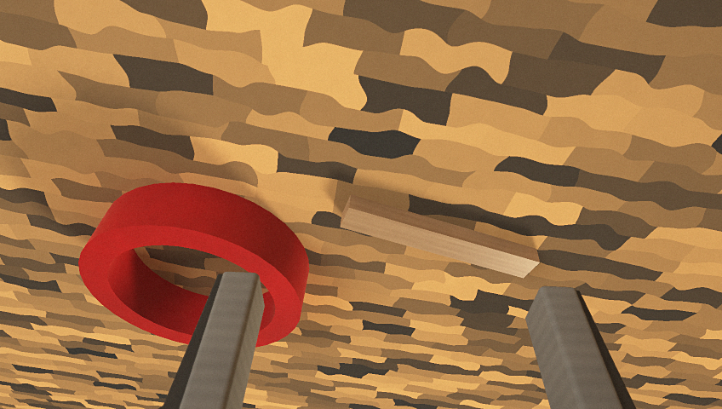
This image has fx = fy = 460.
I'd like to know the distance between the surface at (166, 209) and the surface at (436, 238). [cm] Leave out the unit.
11.0
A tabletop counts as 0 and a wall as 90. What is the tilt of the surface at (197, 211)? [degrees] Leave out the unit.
90
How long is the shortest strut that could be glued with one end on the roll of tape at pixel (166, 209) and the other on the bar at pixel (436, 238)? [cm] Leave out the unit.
2.7
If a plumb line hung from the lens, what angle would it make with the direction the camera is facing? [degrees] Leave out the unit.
46
